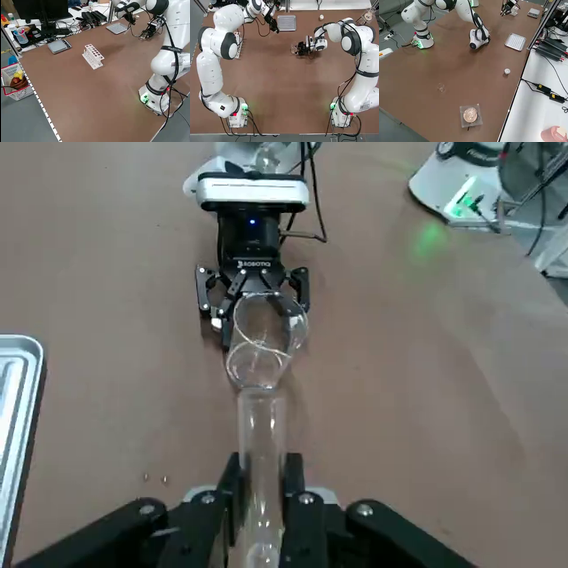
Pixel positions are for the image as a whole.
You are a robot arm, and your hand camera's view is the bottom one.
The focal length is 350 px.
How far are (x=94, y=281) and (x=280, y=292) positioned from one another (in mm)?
234

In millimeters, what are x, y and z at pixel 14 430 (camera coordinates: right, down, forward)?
(-248, 65, 312)

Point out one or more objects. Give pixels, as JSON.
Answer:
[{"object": "glass test tube", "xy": [262, 453]}]

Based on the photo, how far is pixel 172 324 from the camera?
0.425 metres

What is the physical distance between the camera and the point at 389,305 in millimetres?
557

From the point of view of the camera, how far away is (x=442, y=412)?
466mm

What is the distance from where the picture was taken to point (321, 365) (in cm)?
45.4

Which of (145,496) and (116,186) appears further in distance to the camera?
(116,186)

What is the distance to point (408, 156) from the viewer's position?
2.971 ft

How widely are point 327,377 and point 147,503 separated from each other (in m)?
0.354

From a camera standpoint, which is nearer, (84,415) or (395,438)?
(84,415)

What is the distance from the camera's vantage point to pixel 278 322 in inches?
17.26

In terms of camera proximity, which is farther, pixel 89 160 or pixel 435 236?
pixel 435 236

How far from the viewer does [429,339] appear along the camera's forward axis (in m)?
0.539

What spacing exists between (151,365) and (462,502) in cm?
39.5

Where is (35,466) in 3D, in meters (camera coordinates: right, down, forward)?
(-0.224, 0.096, 0.306)

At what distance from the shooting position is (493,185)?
0.746 metres

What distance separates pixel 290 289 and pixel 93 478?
32.7 centimetres
